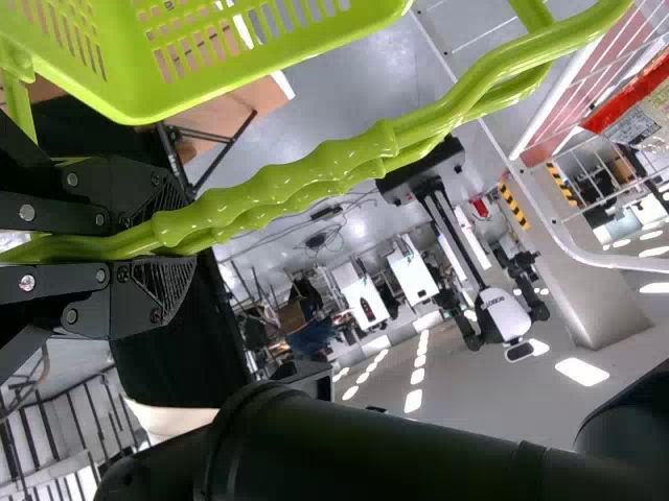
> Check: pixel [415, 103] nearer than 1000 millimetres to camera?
no
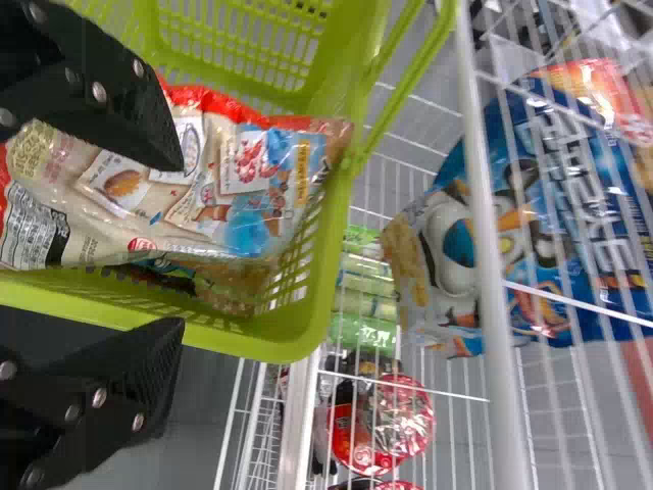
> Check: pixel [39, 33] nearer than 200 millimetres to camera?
yes
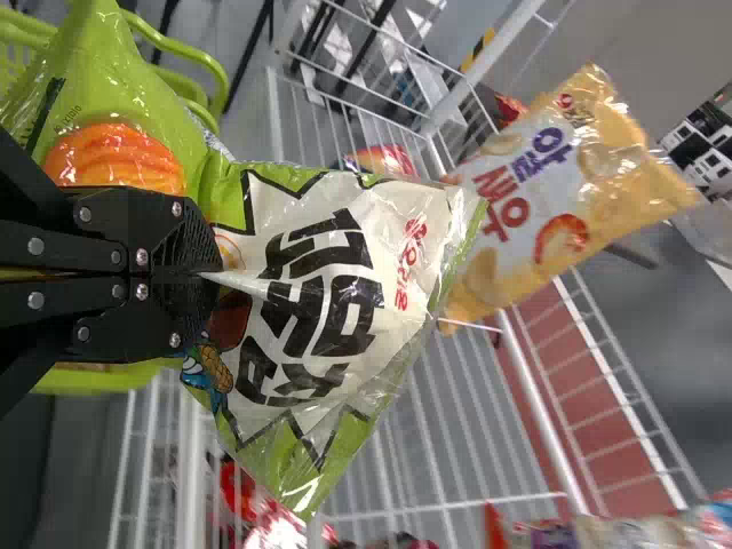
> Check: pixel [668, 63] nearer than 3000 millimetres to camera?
yes
